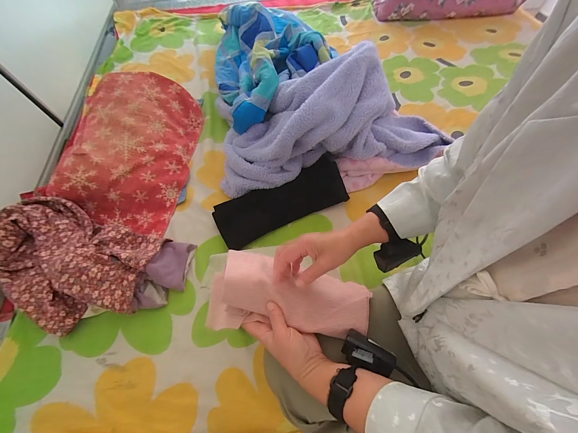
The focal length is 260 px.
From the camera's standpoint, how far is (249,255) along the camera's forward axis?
17.55 inches

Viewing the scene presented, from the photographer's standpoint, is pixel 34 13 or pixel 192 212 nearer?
pixel 192 212

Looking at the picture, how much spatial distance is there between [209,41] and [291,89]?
0.818 meters

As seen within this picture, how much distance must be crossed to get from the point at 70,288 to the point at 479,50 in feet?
5.245

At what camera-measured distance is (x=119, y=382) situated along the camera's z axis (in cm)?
50.0

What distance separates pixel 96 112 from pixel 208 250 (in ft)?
1.898

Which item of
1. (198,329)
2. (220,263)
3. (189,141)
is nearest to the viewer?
(198,329)

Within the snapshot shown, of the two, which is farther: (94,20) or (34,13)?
(94,20)

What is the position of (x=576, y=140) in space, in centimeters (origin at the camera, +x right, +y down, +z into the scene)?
(17.9, -4.7, 16.0)

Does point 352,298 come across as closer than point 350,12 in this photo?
Yes

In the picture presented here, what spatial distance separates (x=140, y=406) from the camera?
19.01 inches

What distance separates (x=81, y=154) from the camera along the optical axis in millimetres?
697

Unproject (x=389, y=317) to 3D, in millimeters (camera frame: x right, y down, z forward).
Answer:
(175, 175, 448)

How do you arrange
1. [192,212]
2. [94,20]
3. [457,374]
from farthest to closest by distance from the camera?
[94,20] → [192,212] → [457,374]

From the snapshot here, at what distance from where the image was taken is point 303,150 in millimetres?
645

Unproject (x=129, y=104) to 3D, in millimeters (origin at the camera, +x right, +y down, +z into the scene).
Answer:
(-486, -342, 786)

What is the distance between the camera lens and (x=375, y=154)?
681 millimetres

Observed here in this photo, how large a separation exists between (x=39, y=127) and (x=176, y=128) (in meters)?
0.563

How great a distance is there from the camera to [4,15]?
3.849 ft

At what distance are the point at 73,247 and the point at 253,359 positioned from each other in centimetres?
45.5

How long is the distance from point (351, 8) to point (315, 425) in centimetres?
164.0

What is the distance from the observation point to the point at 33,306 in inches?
20.91

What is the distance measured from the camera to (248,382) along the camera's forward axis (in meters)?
0.504
